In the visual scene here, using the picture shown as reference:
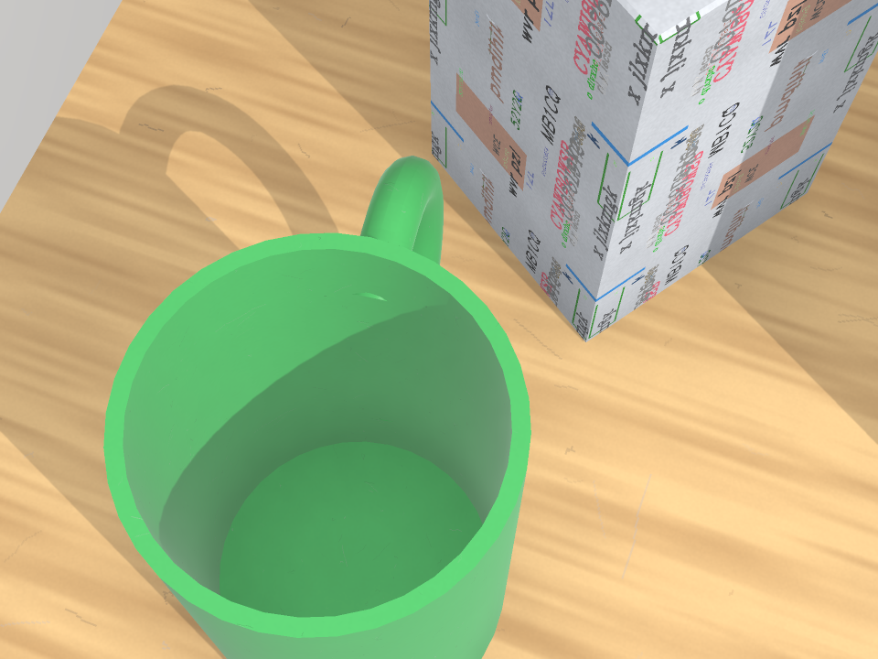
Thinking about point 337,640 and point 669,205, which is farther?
point 669,205

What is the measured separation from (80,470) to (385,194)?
0.12 metres

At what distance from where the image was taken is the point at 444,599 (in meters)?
0.21

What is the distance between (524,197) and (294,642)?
137 millimetres

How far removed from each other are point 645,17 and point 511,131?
7.8 centimetres

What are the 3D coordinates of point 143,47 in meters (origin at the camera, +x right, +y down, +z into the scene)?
(-0.079, -0.075, 0.368)

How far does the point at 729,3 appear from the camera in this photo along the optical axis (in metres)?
0.23

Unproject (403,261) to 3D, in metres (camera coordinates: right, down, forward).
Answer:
(-0.006, -0.011, 0.228)

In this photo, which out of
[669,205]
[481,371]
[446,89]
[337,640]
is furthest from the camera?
[446,89]

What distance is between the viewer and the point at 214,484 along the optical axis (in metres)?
0.29

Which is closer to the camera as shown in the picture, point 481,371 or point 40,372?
point 481,371

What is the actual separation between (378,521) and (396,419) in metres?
0.03

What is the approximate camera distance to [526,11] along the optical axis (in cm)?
25.6

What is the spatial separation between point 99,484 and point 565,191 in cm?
12.8

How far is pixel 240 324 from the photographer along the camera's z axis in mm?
245

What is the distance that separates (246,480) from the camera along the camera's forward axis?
307 mm

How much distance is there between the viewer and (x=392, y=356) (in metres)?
0.27

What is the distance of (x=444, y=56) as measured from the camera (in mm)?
306

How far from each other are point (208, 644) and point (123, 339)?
78 mm

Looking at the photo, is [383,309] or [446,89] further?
[446,89]

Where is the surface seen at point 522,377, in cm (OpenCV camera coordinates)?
(1.3, 0.8, 21.9)

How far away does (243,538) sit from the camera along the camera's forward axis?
12.25 inches

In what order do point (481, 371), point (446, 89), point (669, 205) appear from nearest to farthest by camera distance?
1. point (481, 371)
2. point (669, 205)
3. point (446, 89)
